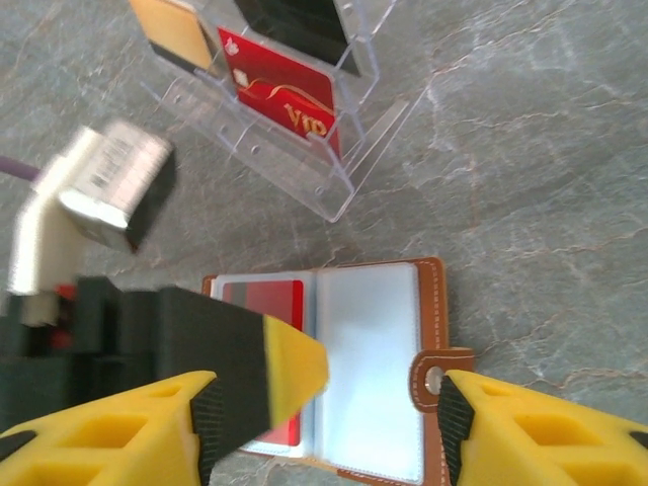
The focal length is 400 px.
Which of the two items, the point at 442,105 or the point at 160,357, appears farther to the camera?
the point at 442,105

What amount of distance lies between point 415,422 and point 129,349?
0.398ft

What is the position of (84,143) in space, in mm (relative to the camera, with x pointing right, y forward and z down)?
(-90, 145, -36)

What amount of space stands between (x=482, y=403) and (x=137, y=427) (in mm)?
63

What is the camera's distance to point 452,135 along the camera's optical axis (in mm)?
215

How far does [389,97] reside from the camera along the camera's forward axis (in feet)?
0.776

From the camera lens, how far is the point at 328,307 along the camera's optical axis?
207 millimetres

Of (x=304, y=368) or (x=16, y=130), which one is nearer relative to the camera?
(x=304, y=368)

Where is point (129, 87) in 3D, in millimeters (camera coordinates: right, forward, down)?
(-177, 349, -135)

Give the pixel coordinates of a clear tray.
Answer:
(340, 196)

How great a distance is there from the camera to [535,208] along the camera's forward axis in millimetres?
190

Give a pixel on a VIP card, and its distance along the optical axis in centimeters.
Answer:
[284,96], 20.4 centimeters

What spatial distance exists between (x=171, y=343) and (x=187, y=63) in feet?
0.690

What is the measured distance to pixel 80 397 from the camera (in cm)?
10.8

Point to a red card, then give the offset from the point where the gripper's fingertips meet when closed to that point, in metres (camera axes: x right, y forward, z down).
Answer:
[266, 303], offset (-0.035, 0.131, 0.001)

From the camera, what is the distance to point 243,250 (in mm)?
258

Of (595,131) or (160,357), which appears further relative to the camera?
(595,131)

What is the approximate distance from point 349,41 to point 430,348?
14.0 cm

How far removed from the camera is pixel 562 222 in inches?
7.26

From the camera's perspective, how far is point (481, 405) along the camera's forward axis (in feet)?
0.236
